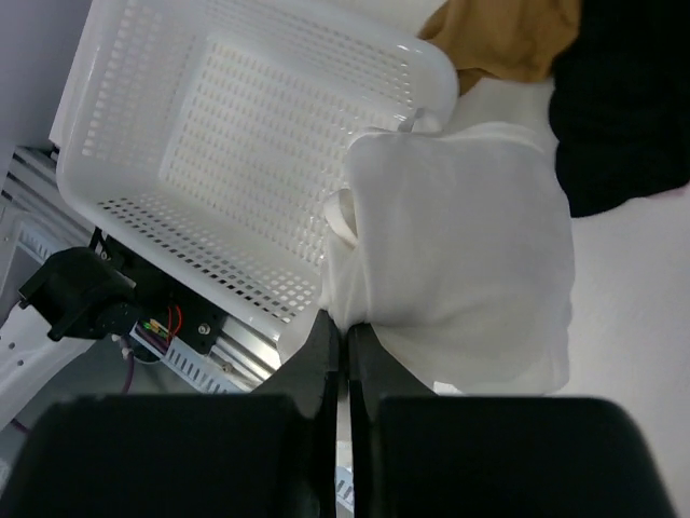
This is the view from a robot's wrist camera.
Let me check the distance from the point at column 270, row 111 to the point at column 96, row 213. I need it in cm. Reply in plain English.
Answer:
Measured in 3D, the distance from the point at column 270, row 111 to the point at column 96, row 213 is 20.8cm.
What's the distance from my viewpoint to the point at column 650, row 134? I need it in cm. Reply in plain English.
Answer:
In camera coordinates, the point at column 650, row 134 has a depth of 31.8cm.
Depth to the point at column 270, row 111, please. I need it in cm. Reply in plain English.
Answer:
The point at column 270, row 111 sits 46.0cm from the camera.
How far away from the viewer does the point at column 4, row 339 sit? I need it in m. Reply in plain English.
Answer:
The range from the camera to the point at column 4, row 339 is 0.385m.
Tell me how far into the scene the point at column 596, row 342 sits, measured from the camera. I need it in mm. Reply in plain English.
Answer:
From where the picture was taken, the point at column 596, row 342 is about 379mm away.
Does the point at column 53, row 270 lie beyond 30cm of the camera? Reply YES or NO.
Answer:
YES
